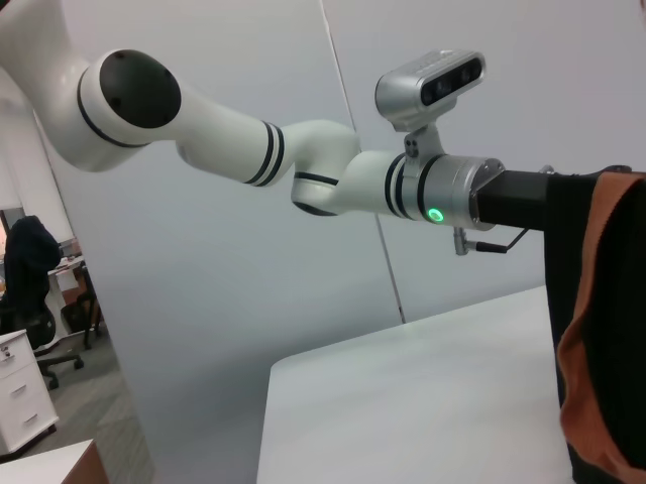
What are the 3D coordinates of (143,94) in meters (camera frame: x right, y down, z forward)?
(-0.131, -0.105, 0.432)

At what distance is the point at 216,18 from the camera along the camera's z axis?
2.522 ft

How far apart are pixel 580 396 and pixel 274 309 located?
20.69 inches

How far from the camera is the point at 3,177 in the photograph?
11.871ft

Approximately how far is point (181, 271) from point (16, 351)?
193.4cm

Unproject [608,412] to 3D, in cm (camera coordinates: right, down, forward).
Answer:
(16.0, 9.8, 35.5)

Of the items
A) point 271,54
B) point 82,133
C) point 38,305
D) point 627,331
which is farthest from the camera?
point 38,305

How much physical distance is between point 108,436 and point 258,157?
1962 mm

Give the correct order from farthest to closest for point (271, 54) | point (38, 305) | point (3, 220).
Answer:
point (3, 220), point (38, 305), point (271, 54)

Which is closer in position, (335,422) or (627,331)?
(627,331)

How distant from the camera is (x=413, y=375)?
0.648 meters

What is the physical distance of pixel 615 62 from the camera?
0.841 metres

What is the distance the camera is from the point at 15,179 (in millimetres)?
3703

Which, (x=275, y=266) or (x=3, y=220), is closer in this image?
(x=275, y=266)

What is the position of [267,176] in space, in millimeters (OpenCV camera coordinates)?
(-55, -59, 538)

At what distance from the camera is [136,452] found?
77.84 inches

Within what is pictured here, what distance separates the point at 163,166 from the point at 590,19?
60.0 centimetres

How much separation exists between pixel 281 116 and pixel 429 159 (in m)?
0.350

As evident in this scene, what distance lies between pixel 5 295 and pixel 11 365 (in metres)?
0.619

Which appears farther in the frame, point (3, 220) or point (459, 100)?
point (3, 220)

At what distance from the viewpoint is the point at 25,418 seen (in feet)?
7.787

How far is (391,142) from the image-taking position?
32.29 inches

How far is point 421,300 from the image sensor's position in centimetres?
85.8
